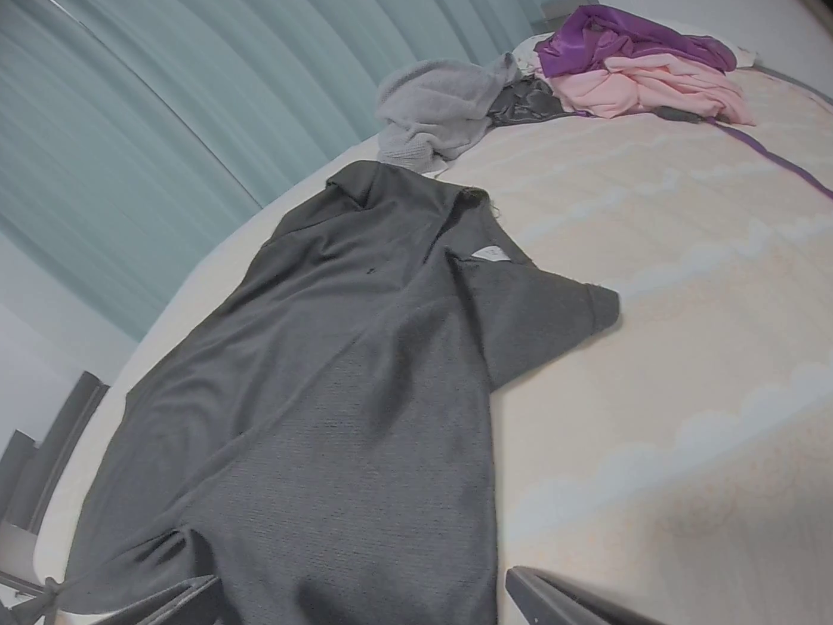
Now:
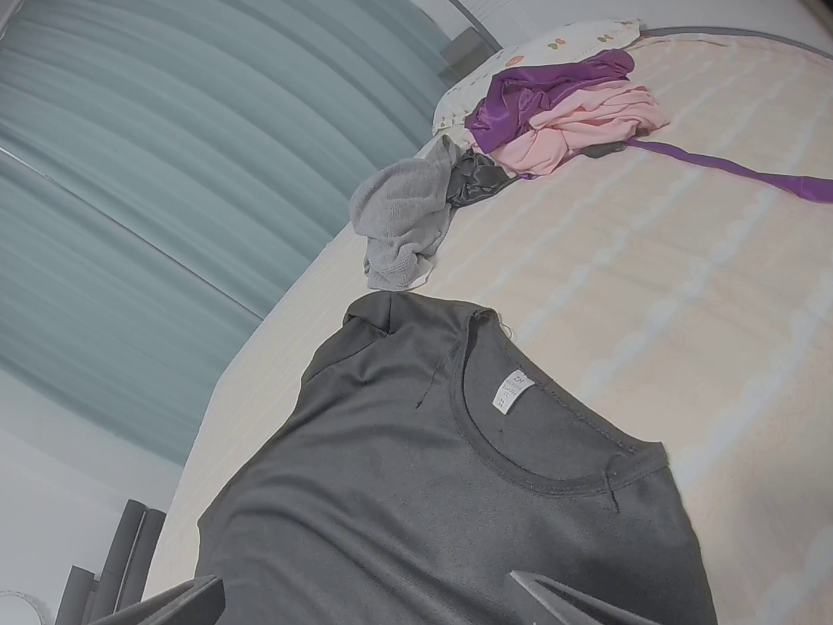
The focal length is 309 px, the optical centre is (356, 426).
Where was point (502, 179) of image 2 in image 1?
[556, 110]
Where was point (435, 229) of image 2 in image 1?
[464, 135]
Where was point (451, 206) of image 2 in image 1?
[491, 121]
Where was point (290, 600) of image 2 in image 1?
[169, 484]
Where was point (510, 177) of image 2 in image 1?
[566, 111]
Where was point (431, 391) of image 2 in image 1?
[393, 275]
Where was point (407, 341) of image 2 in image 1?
[384, 219]
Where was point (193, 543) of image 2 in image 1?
[117, 416]
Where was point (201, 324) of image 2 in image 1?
[197, 200]
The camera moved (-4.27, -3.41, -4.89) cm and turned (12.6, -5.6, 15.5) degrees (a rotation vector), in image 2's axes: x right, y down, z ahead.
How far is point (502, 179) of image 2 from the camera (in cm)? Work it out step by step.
Same point in image 1: (556, 110)
Lens distortion: too large to triangulate
Estimated depth ≈ 34.5 cm
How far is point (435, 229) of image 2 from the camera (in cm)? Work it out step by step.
Same point in image 1: (464, 135)
Lens distortion: too large to triangulate
Estimated depth ≈ 40.5 cm
